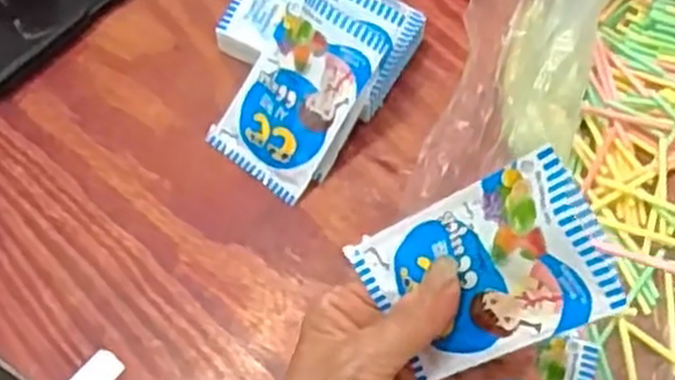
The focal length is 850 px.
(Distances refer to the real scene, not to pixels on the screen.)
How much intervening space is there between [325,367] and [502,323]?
72 millimetres

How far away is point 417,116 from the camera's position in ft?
1.64

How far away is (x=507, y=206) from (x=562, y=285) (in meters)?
0.04

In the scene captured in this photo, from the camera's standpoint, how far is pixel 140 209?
0.48m

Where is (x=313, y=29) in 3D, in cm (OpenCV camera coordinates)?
(-1.2, -8.6, 46.5)

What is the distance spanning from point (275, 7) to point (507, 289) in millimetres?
261

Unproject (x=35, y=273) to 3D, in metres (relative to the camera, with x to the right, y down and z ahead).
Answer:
(-0.163, 0.045, 0.471)

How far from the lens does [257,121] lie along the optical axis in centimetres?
48.6

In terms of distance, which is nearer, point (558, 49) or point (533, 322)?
point (533, 322)

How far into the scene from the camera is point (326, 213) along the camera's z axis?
0.47m

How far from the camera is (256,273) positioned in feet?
1.52

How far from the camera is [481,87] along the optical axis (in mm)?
459

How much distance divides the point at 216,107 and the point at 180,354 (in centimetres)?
14.8

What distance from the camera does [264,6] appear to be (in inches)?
19.98

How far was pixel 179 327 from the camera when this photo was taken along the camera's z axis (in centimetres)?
45.1

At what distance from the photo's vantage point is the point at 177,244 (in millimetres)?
472

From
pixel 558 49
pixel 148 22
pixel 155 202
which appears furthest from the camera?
pixel 148 22

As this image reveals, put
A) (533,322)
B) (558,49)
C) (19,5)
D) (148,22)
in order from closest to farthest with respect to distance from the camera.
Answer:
(533,322) → (558,49) → (148,22) → (19,5)

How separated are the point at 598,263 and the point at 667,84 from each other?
0.23 m

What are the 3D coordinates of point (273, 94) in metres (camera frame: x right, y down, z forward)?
(-0.035, -0.053, 0.481)

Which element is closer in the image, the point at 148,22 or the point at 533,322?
the point at 533,322

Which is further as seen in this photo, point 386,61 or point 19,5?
point 19,5

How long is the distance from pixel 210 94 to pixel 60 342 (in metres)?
0.17
